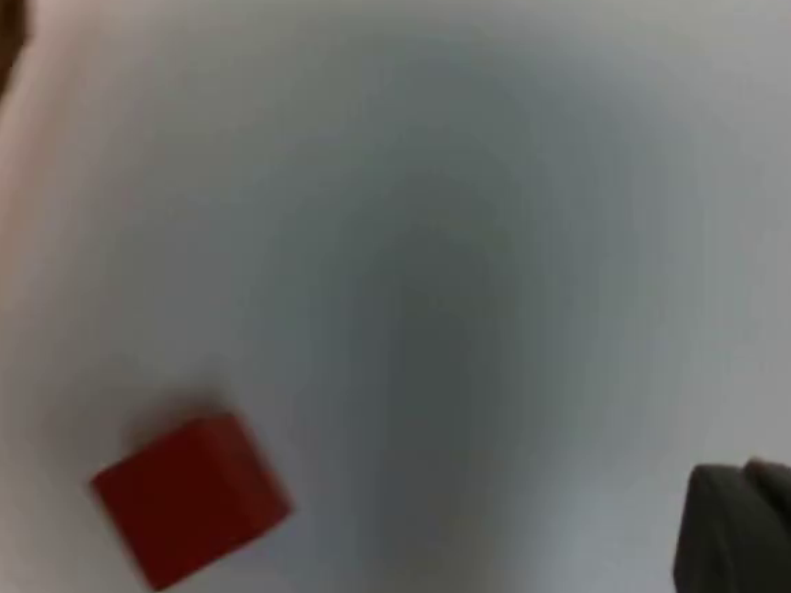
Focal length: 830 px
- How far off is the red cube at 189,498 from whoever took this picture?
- 31.0 cm, roughly.
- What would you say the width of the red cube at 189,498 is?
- Looks like 6.4 cm.
